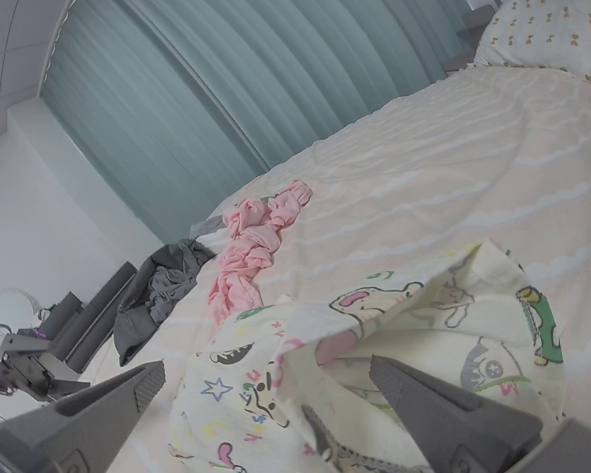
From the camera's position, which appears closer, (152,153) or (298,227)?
(298,227)

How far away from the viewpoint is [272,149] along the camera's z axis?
1.438m

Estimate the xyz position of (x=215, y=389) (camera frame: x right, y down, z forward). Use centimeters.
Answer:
(-6.1, 12.4, 14.4)

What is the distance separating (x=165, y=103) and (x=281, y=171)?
115.5cm

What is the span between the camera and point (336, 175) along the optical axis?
1.784ft

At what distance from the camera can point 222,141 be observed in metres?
1.445

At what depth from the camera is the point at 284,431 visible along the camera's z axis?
0.102 m

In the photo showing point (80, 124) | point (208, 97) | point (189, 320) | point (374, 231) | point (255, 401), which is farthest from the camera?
point (80, 124)

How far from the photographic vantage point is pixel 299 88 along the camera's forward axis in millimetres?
1190

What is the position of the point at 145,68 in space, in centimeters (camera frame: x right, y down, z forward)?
(-103.9, -127.6, 115.5)

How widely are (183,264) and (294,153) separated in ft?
3.630

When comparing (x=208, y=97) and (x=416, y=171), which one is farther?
(x=208, y=97)

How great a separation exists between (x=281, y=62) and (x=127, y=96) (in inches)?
49.95

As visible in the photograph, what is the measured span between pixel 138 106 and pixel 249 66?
0.976 meters

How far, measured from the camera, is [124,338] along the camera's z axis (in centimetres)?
38.6

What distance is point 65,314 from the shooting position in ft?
4.020

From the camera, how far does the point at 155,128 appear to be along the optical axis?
1.432 metres

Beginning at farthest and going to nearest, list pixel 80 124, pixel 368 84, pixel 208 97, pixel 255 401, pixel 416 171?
pixel 80 124 → pixel 208 97 → pixel 368 84 → pixel 416 171 → pixel 255 401

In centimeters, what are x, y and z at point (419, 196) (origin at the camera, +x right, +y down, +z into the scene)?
(17.3, -5.7, 28.7)

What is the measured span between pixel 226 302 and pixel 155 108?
5.769 feet

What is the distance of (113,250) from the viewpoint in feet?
5.910

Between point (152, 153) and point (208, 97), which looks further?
point (152, 153)

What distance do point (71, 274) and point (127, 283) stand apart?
0.585 m
